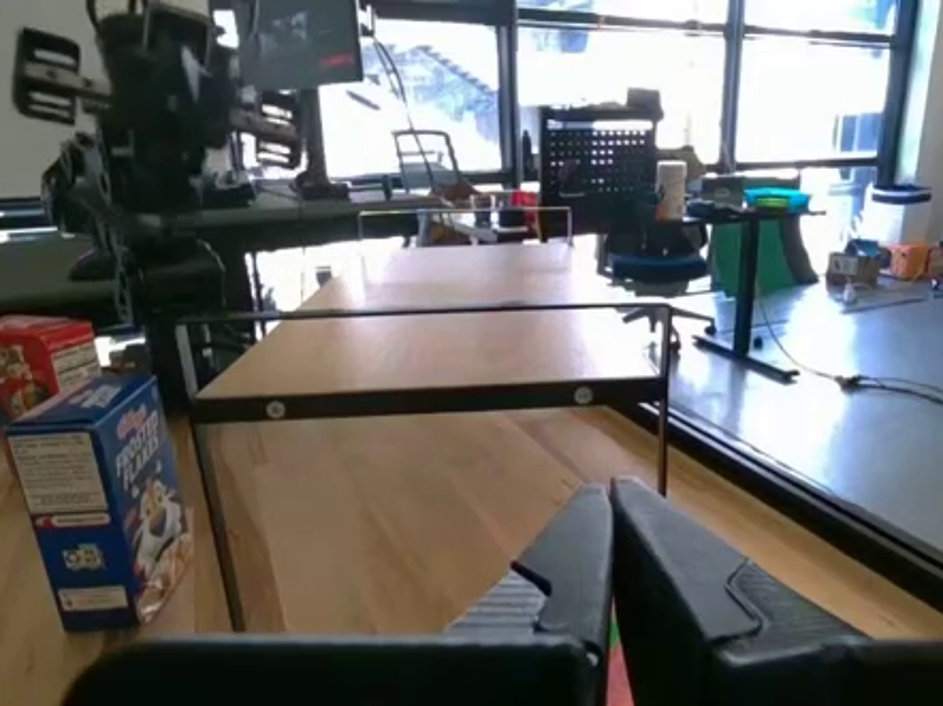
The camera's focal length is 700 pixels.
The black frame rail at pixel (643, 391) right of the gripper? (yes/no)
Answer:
yes
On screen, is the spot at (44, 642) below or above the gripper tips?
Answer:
The spot at (44, 642) appears below the gripper tips in the picture.
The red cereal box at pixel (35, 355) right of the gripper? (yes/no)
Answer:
no
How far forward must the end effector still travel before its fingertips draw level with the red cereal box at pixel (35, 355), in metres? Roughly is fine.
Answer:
Close to 0.29 m.
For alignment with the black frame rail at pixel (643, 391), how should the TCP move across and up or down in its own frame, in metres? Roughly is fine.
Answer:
It's 0.03 m to the right and 0.05 m down.
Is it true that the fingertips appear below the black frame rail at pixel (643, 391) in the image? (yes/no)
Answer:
Yes.
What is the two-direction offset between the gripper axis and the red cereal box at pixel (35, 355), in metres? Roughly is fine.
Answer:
In the gripper frame, pointing the fingers straight at the red cereal box at pixel (35, 355) calls for a shift of 0.31 m to the left and 0.07 m down.
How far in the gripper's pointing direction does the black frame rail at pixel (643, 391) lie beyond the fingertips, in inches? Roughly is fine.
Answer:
7 in ahead.
